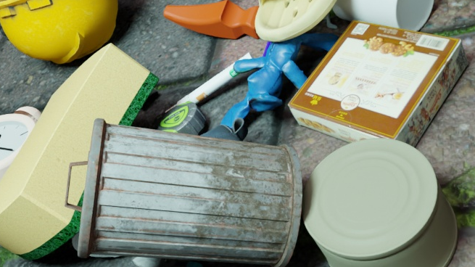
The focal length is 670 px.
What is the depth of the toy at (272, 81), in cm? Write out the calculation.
Opposite edges: (228, 110), (334, 44)
Real size across the view ≈ 15.0 cm
Size in pixels = √((334 - 228)² + (110 - 44)²) = 125 px
Depth = focal length × real size / size in pixels = 670 × 15.0 / 125 = 80.4 cm
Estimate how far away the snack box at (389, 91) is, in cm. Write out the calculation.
Opposite edges: (297, 89), (452, 89)
Real size across the view ≈ 17.3 cm
Size in pixels = 452 - 297 = 155 px
Depth = focal length × real size / size in pixels = 670 × 17.3 / 155 = 74.8 cm
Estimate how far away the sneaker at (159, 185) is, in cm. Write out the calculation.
Opposite edges: (80, 209), (230, 209)
Real size across the view ≈ 17.1 cm
Size in pixels = 230 - 80 = 150 px
Depth = focal length × real size / size in pixels = 670 × 17.1 / 150 = 76.4 cm
